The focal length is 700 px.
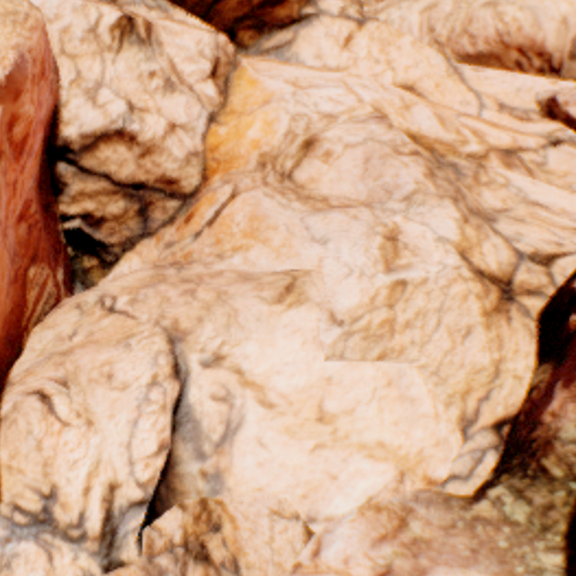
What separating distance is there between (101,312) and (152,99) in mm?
4694

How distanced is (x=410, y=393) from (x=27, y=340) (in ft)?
19.3

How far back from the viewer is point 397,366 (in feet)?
34.1

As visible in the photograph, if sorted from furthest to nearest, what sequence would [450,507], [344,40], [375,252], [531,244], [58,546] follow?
[344,40], [531,244], [375,252], [450,507], [58,546]

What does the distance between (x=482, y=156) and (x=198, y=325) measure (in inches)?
259

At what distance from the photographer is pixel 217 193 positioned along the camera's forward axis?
12691 millimetres

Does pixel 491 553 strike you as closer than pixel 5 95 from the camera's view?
No

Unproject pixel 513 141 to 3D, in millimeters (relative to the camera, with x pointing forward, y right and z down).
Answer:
(14236, 4101, -2827)

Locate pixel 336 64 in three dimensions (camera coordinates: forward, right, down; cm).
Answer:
(1585, 97, -500)

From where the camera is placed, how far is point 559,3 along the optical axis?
16300 mm

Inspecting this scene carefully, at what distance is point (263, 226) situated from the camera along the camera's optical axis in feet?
38.2

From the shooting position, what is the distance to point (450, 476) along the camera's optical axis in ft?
33.4

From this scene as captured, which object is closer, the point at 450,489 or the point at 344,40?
the point at 450,489

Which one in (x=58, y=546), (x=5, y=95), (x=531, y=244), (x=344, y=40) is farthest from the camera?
(x=344, y=40)

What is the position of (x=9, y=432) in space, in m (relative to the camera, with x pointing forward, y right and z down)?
(8.77, -3.65, 1.89)

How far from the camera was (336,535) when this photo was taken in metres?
9.64

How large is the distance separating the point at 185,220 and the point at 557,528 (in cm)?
755

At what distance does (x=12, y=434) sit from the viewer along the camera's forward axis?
8.77 meters

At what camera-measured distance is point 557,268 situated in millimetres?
11651

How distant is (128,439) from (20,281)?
3.14m

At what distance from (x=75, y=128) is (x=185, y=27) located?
10.5 ft

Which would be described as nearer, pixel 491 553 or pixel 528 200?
pixel 491 553

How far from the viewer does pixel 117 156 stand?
1280cm
